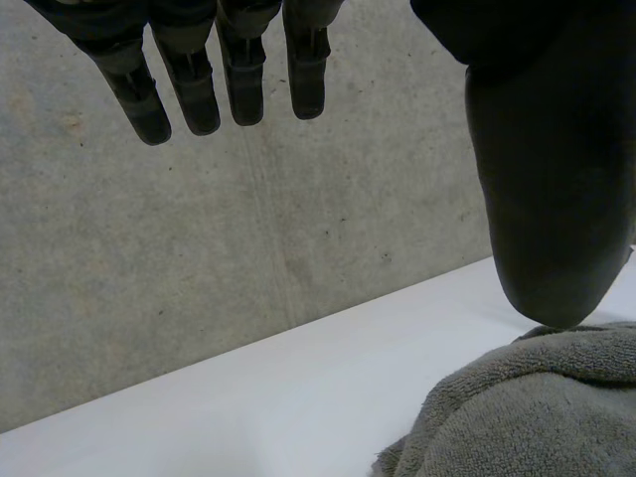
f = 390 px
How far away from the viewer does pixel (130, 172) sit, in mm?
586 mm
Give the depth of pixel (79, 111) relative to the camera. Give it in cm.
55.3 cm
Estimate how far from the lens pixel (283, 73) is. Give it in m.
0.657 m
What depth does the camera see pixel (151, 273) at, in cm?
61.2 cm
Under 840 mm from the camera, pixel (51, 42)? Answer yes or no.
yes
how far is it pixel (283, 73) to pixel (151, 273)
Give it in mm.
395 mm
